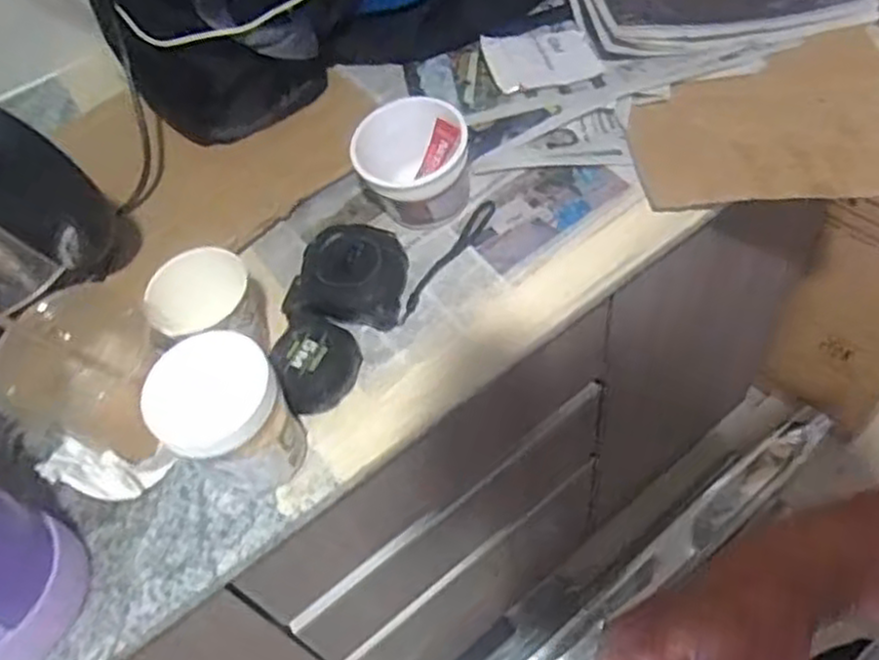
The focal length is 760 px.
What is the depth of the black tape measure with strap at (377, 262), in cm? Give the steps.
Opposite edges: (285, 313), (494, 205)
True size ~ 19.0 cm
Apparent size = sqrt((494 - 285)**2 + (313 - 205)**2) = 235 px
Distance from the camera = focal length * true size / apparent size = 760 * 19.0 / 235 = 61.4 cm
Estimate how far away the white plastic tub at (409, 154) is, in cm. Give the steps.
Opposite edges: (410, 96), (410, 228)
True size ~ 10.9 cm
Apparent size = 228 - 96 = 132 px
Distance from the camera = focal length * true size / apparent size = 760 * 10.9 / 132 = 62.8 cm
